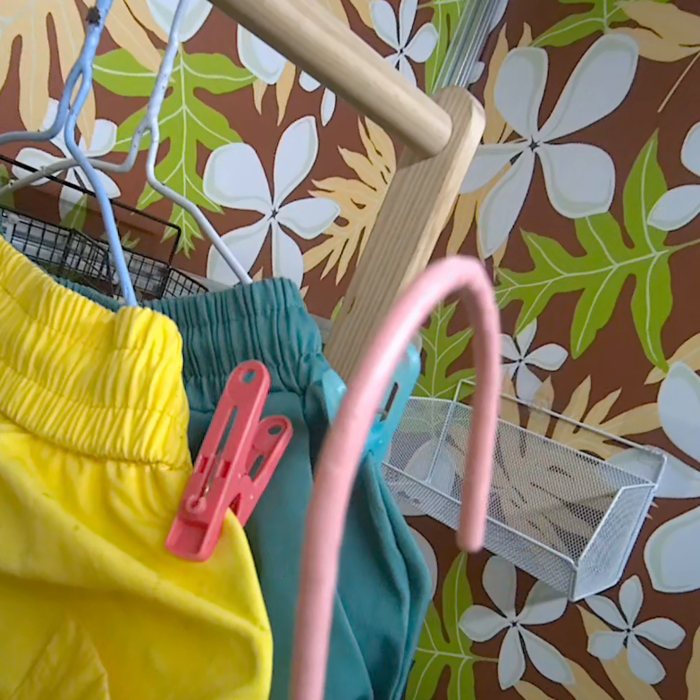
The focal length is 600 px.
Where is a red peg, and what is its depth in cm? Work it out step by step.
Location: (227, 461)
Opposite edges: (198, 561), (270, 381)
Size in the image = sqrt((270 - 198)^2 + (561 - 381)^2) = 194 px
True size: about 5.2 cm
Depth = focal length * true size / size in the image = 600 * 5.2 / 194 = 16.1 cm
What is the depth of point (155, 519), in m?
0.172
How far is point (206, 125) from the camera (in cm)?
64.5
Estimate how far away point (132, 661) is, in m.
0.170
